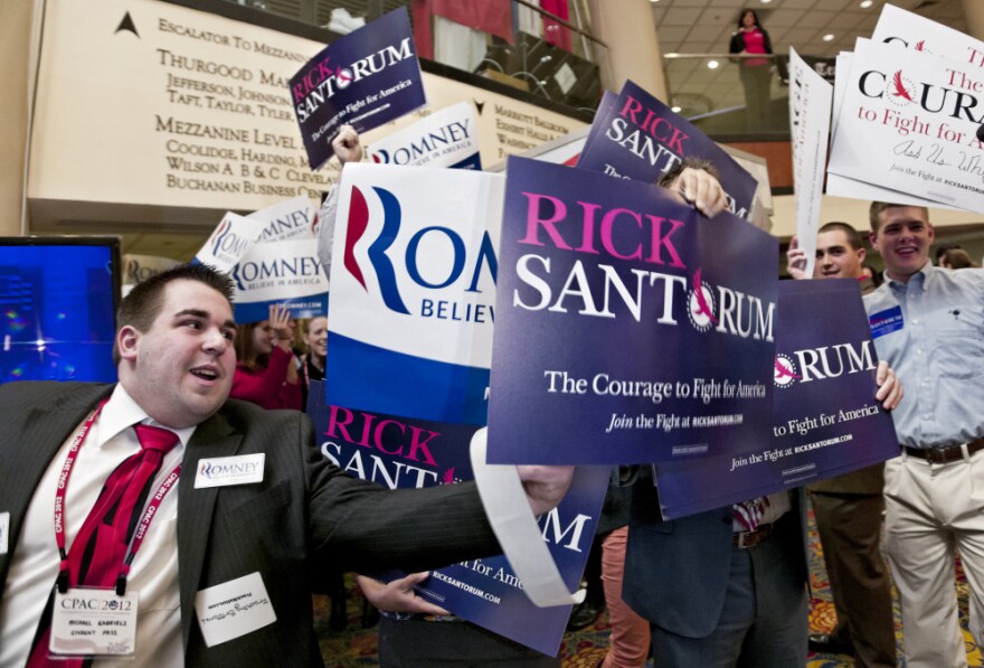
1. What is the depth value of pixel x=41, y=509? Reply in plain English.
Pixel x=41, y=509 sits 1.056 meters from the camera.
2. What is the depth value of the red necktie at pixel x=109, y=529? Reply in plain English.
The red necktie at pixel x=109, y=529 sits 1.045 meters from the camera.
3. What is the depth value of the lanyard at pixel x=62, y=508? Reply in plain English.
The lanyard at pixel x=62, y=508 sits 1.061 meters from the camera.
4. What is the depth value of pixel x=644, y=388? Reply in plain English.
Pixel x=644, y=388 sits 0.739 meters from the camera.
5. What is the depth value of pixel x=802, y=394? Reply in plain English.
Pixel x=802, y=394 sits 1.208 meters from the camera.
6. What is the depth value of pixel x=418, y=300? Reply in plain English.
Pixel x=418, y=300 sits 1.029 meters from the camera.
